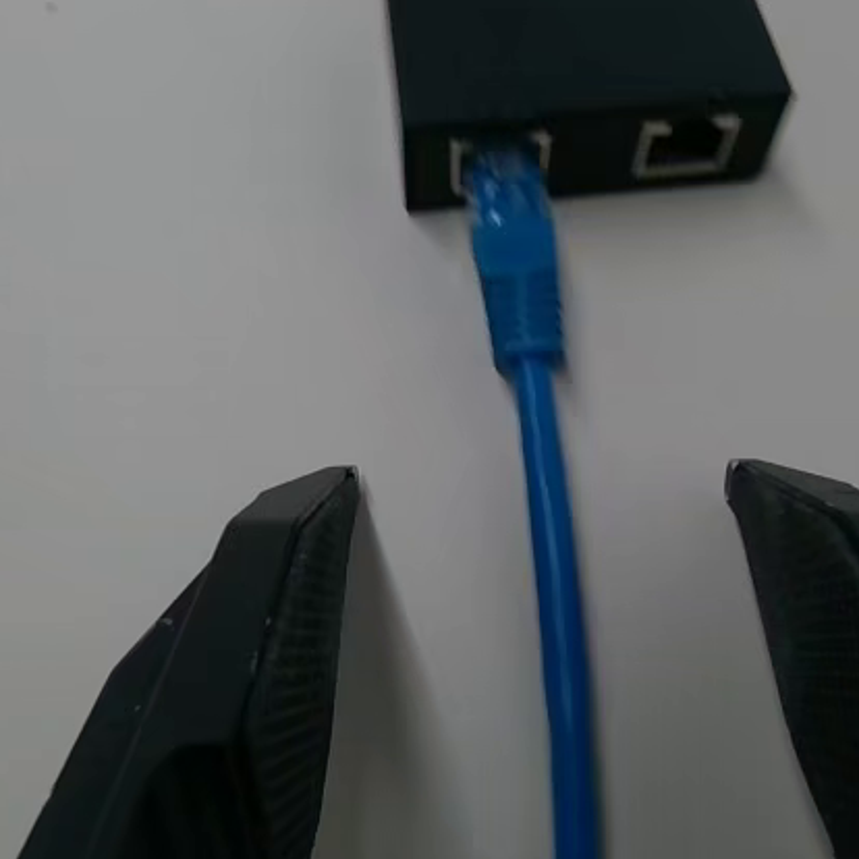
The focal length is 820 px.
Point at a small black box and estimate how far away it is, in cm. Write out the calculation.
Location: (600, 42)
Endpoints: (395, 67), (765, 32)
Span in the image = √((765 - 395)² + (67 - 32)²) = 372 px
True span ≈ 5.3 cm
Depth = focal length × true span / span in the image = 820 × 5.3 / 372 = 11.7 cm
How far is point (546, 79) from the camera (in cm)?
11.3
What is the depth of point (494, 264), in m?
0.11
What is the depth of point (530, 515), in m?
0.10
